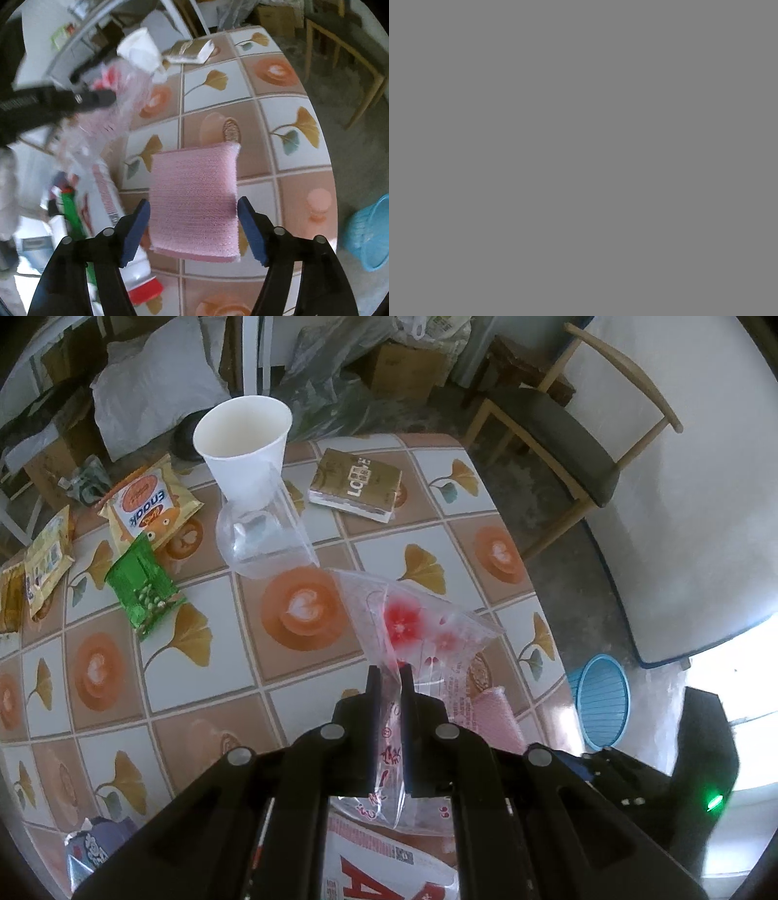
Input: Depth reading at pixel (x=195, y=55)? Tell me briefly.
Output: About 22.3 cm from the camera.
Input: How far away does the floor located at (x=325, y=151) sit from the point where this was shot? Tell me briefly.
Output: Around 13.2 cm.
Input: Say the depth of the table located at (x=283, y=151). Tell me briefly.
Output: Close to 14.2 cm.
